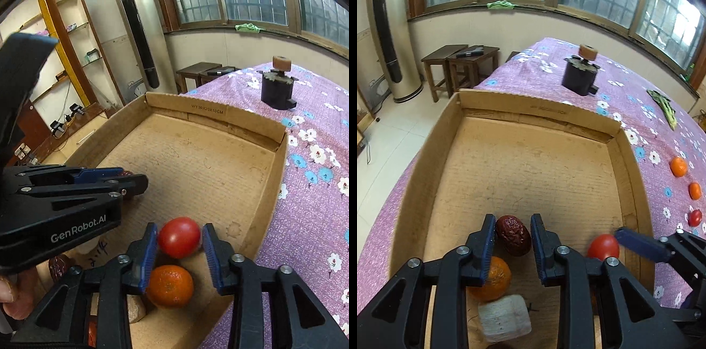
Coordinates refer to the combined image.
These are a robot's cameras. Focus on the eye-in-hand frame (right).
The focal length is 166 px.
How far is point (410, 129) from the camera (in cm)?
118.4
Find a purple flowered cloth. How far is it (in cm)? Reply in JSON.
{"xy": [641, 88], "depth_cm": 34.4}
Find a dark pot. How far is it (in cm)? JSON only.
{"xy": [579, 74], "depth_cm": 22.3}
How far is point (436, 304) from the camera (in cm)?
4.3
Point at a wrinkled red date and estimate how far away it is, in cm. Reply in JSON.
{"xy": [513, 235], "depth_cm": 10.8}
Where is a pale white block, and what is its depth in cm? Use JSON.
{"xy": [503, 318], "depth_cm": 7.1}
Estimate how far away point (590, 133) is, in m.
0.189
